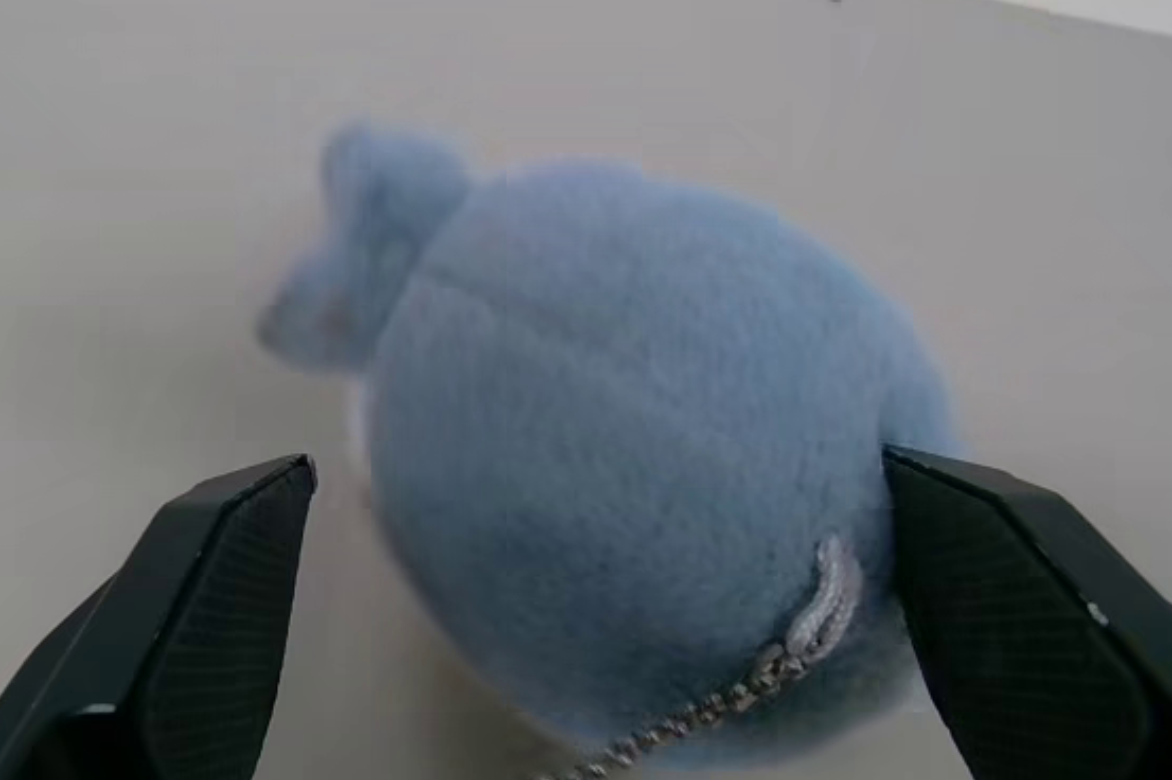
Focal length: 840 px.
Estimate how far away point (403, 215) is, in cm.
10.7
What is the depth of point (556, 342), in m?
0.09
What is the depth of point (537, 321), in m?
0.09
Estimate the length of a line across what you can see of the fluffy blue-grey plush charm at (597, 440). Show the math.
True size ≈ 6.7 cm
Endpoints: (542, 722), (650, 179)
Size in pixels = sqrt((650 - 542)^2 + (722 - 179)^2) = 554 px
